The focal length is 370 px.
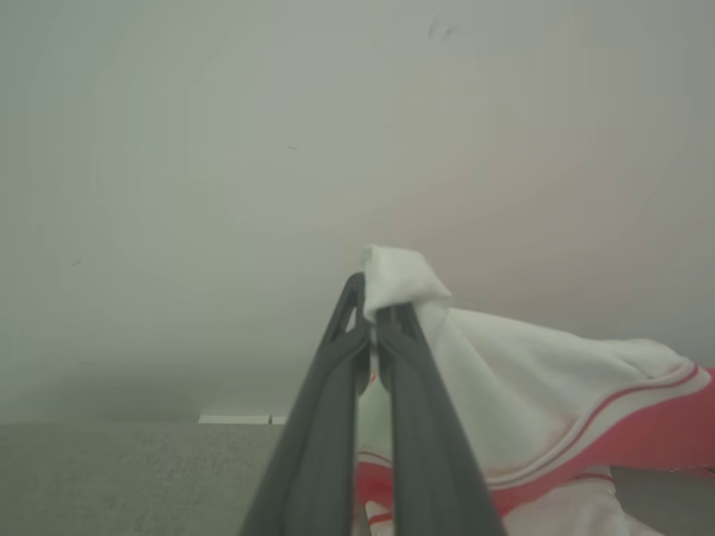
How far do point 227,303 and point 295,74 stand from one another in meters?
0.262

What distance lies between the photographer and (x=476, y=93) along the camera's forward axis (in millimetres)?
291

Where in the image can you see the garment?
(556, 379)

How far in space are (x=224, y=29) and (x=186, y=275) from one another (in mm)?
253

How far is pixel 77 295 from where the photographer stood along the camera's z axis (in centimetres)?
44.2

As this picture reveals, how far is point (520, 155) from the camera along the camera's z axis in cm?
31.4

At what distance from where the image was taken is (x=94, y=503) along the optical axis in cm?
22.3

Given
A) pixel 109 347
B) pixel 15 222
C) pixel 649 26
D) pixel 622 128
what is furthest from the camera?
pixel 109 347

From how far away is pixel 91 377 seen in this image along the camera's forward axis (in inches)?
18.82

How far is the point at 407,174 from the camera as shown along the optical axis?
13.20 inches

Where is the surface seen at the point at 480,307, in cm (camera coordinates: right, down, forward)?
(13.9, 4.4, 40.8)

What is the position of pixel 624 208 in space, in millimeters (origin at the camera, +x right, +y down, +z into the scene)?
(257, -58, 329)

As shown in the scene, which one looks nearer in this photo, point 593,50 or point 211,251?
point 593,50

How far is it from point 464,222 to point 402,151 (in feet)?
0.306

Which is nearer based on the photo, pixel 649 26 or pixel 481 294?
pixel 649 26

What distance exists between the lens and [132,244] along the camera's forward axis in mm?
411

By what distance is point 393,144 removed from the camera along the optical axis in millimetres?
322

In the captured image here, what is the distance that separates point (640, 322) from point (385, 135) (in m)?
0.365
